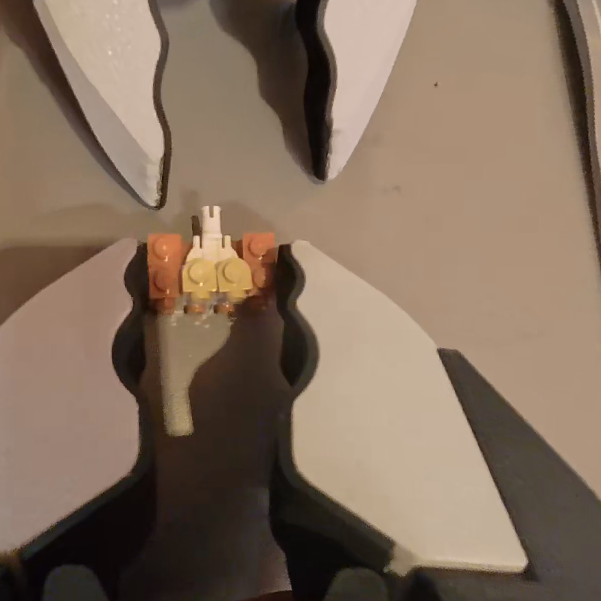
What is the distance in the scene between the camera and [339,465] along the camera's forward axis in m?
0.076

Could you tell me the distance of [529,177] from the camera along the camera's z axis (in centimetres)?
17.9

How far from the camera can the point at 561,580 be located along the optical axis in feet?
0.221

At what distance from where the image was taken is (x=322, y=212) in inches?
6.31

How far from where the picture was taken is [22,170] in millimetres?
140

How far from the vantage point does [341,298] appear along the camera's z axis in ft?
0.357

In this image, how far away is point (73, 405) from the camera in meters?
0.077
